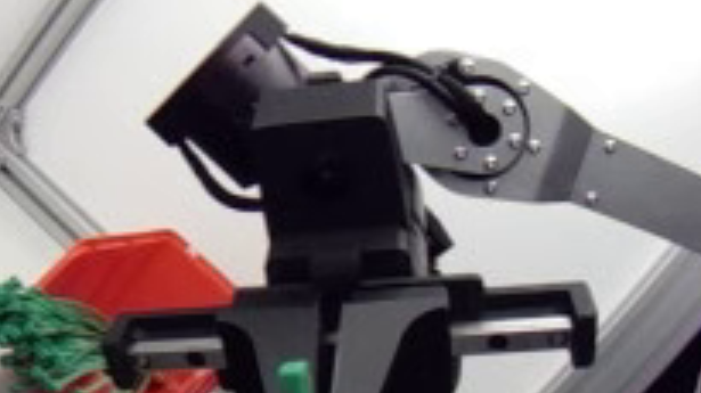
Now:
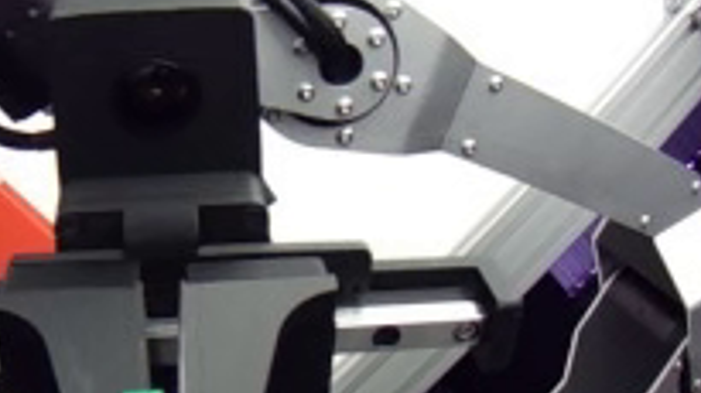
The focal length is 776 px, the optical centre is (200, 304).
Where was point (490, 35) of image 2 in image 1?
[636, 110]
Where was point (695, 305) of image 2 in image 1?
out of view
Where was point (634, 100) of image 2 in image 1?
out of view
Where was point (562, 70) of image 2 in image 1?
out of view
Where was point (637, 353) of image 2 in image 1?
out of view
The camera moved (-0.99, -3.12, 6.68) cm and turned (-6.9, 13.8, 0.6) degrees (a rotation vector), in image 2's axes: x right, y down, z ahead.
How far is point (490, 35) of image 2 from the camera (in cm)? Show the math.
In image 1: (636, 110)
Lens distortion: too large to triangulate
Depth ≈ 70.3 cm
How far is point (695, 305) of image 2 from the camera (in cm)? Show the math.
In image 1: out of view, so can't triangulate
Depth ≈ 30.4 cm
